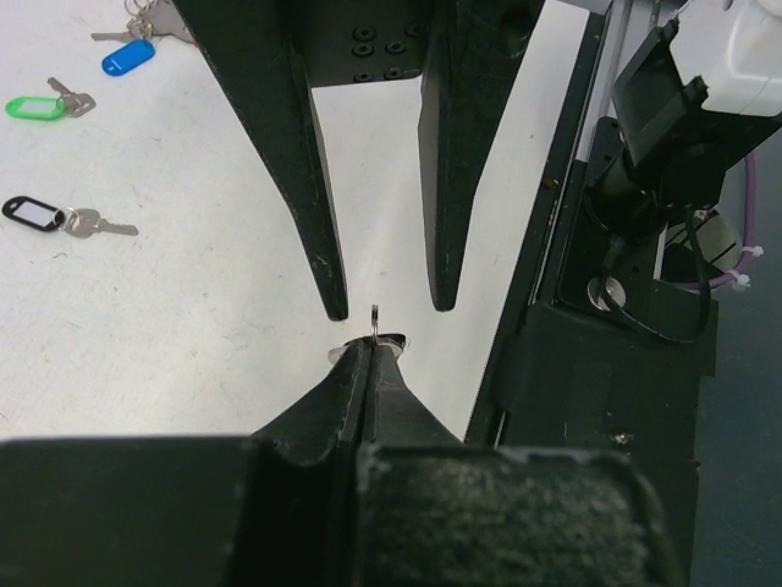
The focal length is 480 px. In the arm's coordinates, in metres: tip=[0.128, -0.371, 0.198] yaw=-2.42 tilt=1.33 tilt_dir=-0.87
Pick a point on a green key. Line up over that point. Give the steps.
Green key: pixel (26, 107)
Going straight down, the gripper lands at: (358, 445)
Offset right in the image ~ -0.289 m
Offset up in the image ~ 0.261 m
Image right, in the arm's axes = (cos(yaw), sin(yaw)) = (cos(-2.42), sin(-2.42)) = (-0.751, -0.661)
Image up, in the arm's axes = (-sin(yaw), cos(yaw)) = (0.661, -0.751)
Move = offset right * image right + offset up * image up = -0.289 * (-0.751, -0.661) + 0.261 * (0.661, -0.751) = (0.390, -0.005) m
Target = tip + move = (0.128, -0.371) + (0.390, -0.005) = (0.518, -0.376) m
Length of the move = sqrt(0.390**2 + (-0.005)**2) = 0.390 m
Lined up before moving (within 0.02 m)? 0.390 >= 0.02, so no
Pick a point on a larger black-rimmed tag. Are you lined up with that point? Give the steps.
Larger black-rimmed tag: pixel (42, 217)
Going straight down, the gripper lands at: (358, 445)
Offset right in the image ~ -0.246 m
Offset up in the image ~ 0.156 m
Image right, in the arm's axes = (cos(yaw), sin(yaw)) = (cos(-2.42), sin(-2.42)) = (-0.751, -0.661)
Image up, in the arm's axes = (-sin(yaw), cos(yaw)) = (0.661, -0.751)
Move = offset right * image right + offset up * image up = -0.246 * (-0.751, -0.661) + 0.156 * (0.661, -0.751) = (0.288, 0.045) m
Target = tip + move = (0.128, -0.371) + (0.288, 0.045) = (0.416, -0.326) m
Length of the move = sqrt(0.288**2 + 0.045**2) = 0.291 m
Lined up (within 0.02 m)? 0.291 >= 0.02, so no
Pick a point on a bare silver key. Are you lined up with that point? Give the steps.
Bare silver key: pixel (80, 104)
Going straight down, the gripper lands at: (358, 445)
Offset right in the image ~ -0.249 m
Offset up in the image ~ 0.270 m
Image right, in the arm's axes = (cos(yaw), sin(yaw)) = (cos(-2.42), sin(-2.42)) = (-0.751, -0.661)
Image up, in the arm's axes = (-sin(yaw), cos(yaw)) = (0.661, -0.751)
Move = offset right * image right + offset up * image up = -0.249 * (-0.751, -0.661) + 0.270 * (0.661, -0.751) = (0.365, -0.038) m
Target = tip + move = (0.128, -0.371) + (0.365, -0.038) = (0.493, -0.409) m
Length of the move = sqrt(0.365**2 + (-0.038)**2) = 0.367 m
Lined up (within 0.02 m)? 0.367 >= 0.02, so no
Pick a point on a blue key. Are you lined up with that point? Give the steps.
Blue key: pixel (139, 49)
Going straight down, the gripper lands at: (358, 445)
Offset right in the image ~ -0.213 m
Offset up in the image ~ 0.336 m
Image right, in the arm's axes = (cos(yaw), sin(yaw)) = (cos(-2.42), sin(-2.42)) = (-0.751, -0.661)
Image up, in the arm's axes = (-sin(yaw), cos(yaw)) = (0.661, -0.751)
Move = offset right * image right + offset up * image up = -0.213 * (-0.751, -0.661) + 0.336 * (0.661, -0.751) = (0.382, -0.112) m
Target = tip + move = (0.128, -0.371) + (0.382, -0.112) = (0.510, -0.483) m
Length of the move = sqrt(0.382**2 + (-0.112)**2) = 0.398 m
Lined up (within 0.02 m)? 0.398 >= 0.02, so no
